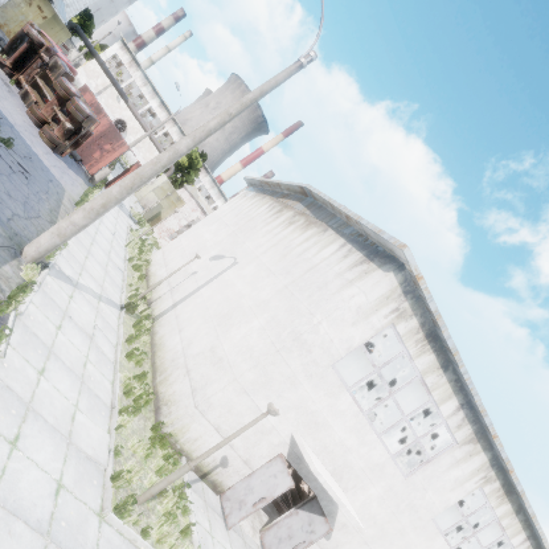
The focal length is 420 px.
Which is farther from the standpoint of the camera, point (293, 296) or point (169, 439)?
point (293, 296)

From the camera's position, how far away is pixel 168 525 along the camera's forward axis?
26.4ft

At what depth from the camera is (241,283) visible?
51.5ft

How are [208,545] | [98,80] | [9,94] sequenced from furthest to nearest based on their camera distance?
1. [98,80]
2. [9,94]
3. [208,545]

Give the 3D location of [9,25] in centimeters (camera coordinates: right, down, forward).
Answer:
(-1856, -1740, 2811)

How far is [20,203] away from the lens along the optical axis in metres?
12.3

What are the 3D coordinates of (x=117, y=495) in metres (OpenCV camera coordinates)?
(-2.97, 4.16, 7.61)

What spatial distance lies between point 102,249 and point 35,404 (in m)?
11.8

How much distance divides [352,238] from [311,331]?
13.4 ft

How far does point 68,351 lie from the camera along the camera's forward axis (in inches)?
366

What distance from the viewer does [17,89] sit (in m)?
22.7

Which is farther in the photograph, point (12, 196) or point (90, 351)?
point (12, 196)

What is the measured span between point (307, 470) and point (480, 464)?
640cm

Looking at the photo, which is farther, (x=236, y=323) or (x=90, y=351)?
(x=236, y=323)

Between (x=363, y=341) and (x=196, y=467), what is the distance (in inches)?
231

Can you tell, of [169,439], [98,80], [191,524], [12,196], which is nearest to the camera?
[191,524]

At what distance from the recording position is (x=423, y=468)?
14.4 meters

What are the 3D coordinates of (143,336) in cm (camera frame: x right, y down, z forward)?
(-476, 225, 1481)

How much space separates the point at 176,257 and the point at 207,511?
1416 centimetres

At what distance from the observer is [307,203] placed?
1878cm

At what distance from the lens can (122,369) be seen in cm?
1157

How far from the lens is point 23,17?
28283 millimetres

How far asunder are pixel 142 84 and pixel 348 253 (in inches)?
2316
